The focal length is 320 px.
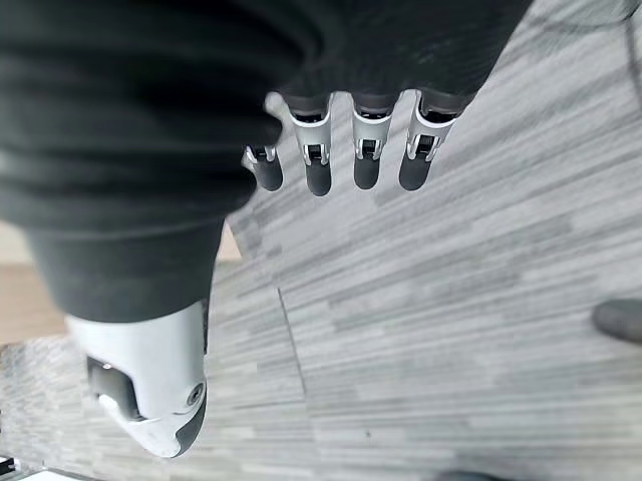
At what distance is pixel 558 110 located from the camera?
47.7 cm

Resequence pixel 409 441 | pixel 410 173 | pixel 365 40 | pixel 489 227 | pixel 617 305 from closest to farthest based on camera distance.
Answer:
1. pixel 365 40
2. pixel 410 173
3. pixel 617 305
4. pixel 489 227
5. pixel 409 441

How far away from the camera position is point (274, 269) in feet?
2.87

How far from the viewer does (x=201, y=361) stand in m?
0.08

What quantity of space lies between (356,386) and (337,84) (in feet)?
2.43

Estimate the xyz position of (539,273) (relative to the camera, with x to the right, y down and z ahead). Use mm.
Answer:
(375, 27, 508)

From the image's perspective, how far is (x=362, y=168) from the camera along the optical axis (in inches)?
7.37

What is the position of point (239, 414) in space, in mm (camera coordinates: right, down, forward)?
(-208, 499, 998)

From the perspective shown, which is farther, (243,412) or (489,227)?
(243,412)

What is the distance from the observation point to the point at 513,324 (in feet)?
1.76

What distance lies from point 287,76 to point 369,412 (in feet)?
2.54

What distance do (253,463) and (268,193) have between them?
0.81 m

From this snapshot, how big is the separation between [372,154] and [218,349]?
100.2cm

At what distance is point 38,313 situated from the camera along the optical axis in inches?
48.54

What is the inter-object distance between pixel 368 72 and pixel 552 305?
576mm

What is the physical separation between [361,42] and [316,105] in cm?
4.1

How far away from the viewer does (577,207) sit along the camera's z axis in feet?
1.54

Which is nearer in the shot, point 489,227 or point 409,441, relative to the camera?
point 489,227

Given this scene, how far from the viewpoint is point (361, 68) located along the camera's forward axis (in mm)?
78

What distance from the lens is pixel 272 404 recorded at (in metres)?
0.91

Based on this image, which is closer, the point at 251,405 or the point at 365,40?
the point at 365,40

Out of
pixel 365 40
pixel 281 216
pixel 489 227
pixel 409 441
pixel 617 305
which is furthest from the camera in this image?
pixel 281 216

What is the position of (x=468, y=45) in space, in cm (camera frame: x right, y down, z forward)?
(3.8, -4.9, 7.3)
